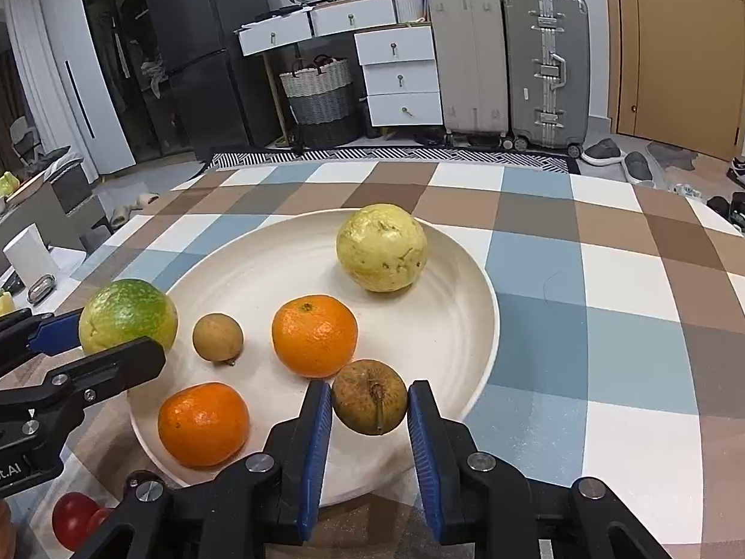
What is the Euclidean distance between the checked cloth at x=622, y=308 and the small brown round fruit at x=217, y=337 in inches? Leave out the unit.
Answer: 8.6
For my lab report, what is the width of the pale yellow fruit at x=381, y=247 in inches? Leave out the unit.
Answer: 1.9
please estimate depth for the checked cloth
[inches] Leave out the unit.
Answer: 6.8
